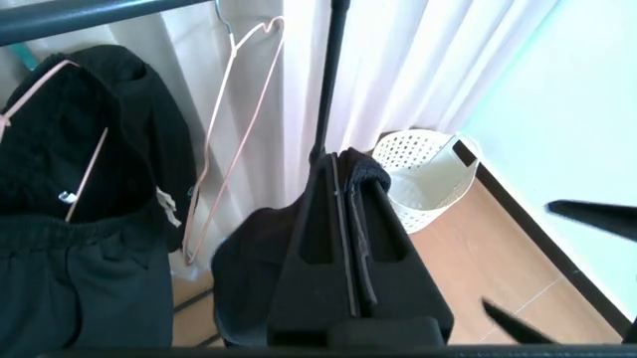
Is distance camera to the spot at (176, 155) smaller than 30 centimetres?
no
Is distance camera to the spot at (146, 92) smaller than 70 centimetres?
yes
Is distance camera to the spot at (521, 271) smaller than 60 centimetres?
no
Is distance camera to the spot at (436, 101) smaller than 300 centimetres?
yes
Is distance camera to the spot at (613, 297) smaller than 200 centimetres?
yes
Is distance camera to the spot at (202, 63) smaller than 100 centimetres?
yes
